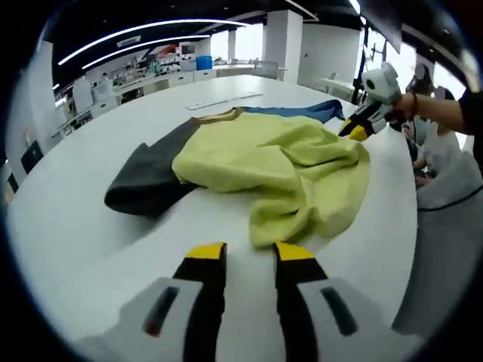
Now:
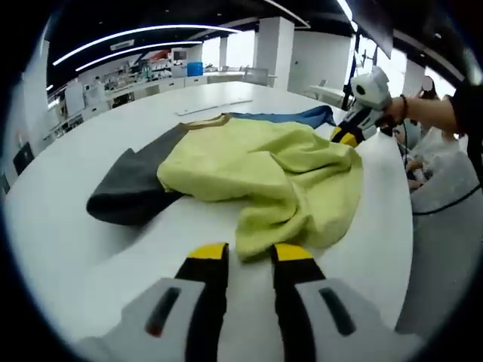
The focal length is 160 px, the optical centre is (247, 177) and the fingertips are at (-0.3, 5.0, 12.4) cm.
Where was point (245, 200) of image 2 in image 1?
[256, 191]
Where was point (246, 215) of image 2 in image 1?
[257, 206]
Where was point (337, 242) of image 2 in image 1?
[343, 232]
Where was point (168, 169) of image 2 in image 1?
[182, 162]
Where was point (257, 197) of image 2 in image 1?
[267, 189]
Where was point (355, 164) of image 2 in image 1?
[363, 158]
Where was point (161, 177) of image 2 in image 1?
[176, 170]
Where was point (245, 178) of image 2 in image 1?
[256, 170]
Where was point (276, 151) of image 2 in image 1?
[286, 145]
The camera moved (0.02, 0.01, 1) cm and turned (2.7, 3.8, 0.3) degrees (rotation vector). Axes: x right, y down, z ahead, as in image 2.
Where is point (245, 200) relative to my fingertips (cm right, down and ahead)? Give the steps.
Same point in image 1: (256, 191)
Lens distortion: small
Without the rotation = (256, 191) rotated by (-2.7, -3.8, -0.3) degrees = (245, 199)
Disparity in y = 199 - 200 = -1 px, too small to triangulate
Depth ≈ 17.4 cm
Right of the camera = (x - centre x) · depth / focal length = (245 - 247) · 17.4 / 160 = -0.2 cm
Down from the camera = (y - centre y) · depth / focal length = (200 - 177) · 17.4 / 160 = 2.5 cm
Offset = (right, down, depth) - fingertips = (-0.2, 2.5, 17.4) - (-0.3, 5.0, 12.4) = (0.1, -2.5, 5.0) cm
If I closed now, would that point be between the fingertips? no
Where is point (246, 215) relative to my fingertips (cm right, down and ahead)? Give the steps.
Same point in image 1: (257, 206)
Lens distortion: small
Without the rotation = (257, 206) rotated by (-2.7, -3.8, -0.3) degrees = (247, 214)
Disparity in x = 247 - 246 = 1 px, too small to triangulate
Depth ≈ 13.4 cm
Right of the camera = (x - centre x) · depth / focal length = (246 - 247) · 13.4 / 160 = -0.1 cm
Down from the camera = (y - centre y) · depth / focal length = (215 - 177) · 13.4 / 160 = 3.2 cm
Offset = (right, down, depth) - fingertips = (-0.1, 3.2, 13.4) - (-0.3, 5.0, 12.4) = (0.2, -1.8, 1.0) cm
If I closed now, would that point be between the fingertips? no
